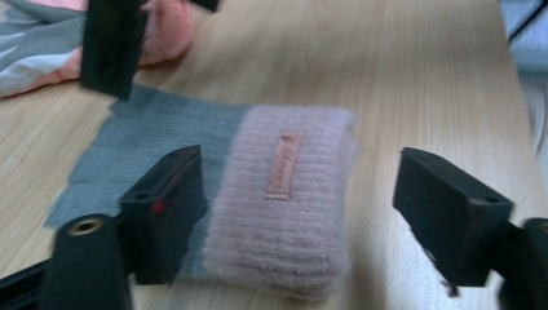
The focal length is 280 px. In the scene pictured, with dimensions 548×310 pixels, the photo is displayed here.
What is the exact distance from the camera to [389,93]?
0.17 metres

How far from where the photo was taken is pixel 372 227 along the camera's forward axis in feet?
0.42

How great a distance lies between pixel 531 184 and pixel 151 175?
16.0 centimetres

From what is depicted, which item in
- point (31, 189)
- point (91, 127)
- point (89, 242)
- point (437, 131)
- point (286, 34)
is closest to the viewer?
point (89, 242)

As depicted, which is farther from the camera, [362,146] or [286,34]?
[286,34]

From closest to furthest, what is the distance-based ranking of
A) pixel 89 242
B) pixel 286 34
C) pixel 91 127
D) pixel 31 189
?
1. pixel 89 242
2. pixel 31 189
3. pixel 91 127
4. pixel 286 34

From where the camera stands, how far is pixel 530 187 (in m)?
0.13

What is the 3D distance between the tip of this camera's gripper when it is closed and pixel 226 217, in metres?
0.04

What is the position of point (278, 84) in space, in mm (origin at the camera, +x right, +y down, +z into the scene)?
(3, -49, 193)

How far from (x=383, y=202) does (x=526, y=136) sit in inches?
3.26

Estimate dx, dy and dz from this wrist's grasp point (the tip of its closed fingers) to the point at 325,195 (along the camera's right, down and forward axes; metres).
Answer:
(0.012, 0.009, 0.004)

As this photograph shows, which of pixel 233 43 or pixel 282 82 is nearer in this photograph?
pixel 282 82

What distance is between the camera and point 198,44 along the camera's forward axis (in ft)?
0.79

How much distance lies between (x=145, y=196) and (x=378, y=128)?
0.428 feet

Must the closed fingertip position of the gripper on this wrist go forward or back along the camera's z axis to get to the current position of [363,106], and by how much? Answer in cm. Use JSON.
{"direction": "forward", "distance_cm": 5.6}

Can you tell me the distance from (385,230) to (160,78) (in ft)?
0.64

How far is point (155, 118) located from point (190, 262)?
10.1cm

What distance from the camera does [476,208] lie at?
64mm

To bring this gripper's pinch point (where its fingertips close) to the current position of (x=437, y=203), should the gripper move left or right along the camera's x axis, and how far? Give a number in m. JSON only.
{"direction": "right", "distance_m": 0.035}

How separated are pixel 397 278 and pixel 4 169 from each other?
0.25 meters

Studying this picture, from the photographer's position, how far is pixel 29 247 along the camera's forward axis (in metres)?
0.15

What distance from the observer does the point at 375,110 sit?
0.546 feet

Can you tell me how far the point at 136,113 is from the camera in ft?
0.62

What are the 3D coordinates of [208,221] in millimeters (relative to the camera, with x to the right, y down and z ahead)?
(-28, 28, 120)

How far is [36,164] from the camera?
19.0 centimetres

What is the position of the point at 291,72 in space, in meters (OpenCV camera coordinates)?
(0.012, -0.058, 0.198)
